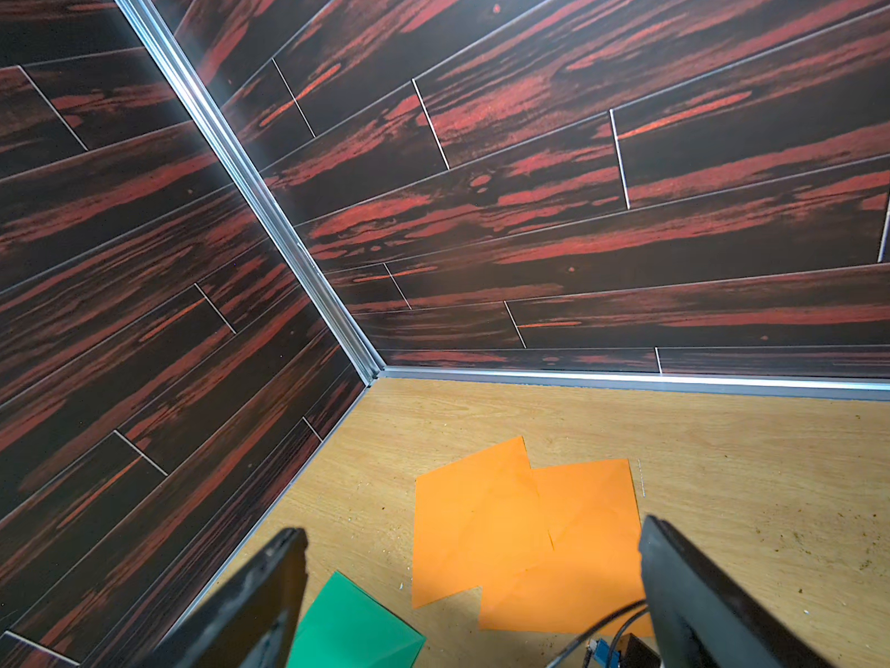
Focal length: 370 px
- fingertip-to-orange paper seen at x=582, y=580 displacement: 0.128 m to the right, 0.328 m down and 0.194 m forward
